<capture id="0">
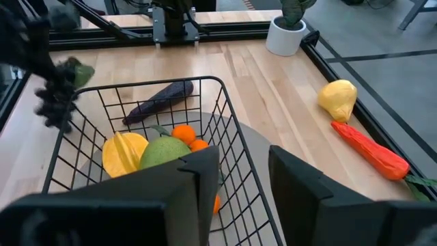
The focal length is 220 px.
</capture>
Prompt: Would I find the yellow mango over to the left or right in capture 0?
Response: right

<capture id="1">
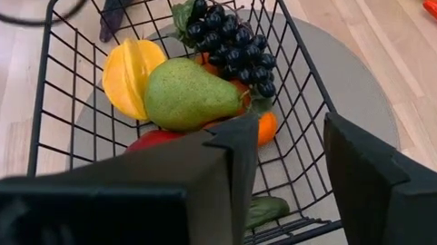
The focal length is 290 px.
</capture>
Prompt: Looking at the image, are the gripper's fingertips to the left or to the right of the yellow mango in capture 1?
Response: right

